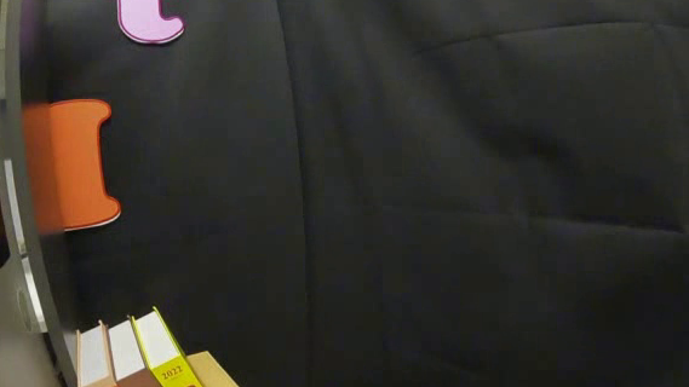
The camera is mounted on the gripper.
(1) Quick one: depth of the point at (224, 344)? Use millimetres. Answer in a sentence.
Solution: Along the camera's viewing axis, the point at (224, 344) is 906 mm out.
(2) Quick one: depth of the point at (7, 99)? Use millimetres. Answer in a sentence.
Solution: Along the camera's viewing axis, the point at (7, 99) is 260 mm out.
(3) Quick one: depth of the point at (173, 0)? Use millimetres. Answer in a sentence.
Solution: Along the camera's viewing axis, the point at (173, 0) is 838 mm out.
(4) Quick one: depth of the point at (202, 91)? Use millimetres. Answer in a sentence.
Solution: Along the camera's viewing axis, the point at (202, 91) is 879 mm out.
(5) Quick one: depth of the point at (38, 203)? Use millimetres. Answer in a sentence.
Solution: Along the camera's viewing axis, the point at (38, 203) is 316 mm out.
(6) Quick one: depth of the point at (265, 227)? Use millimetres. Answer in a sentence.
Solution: Along the camera's viewing axis, the point at (265, 227) is 988 mm out.
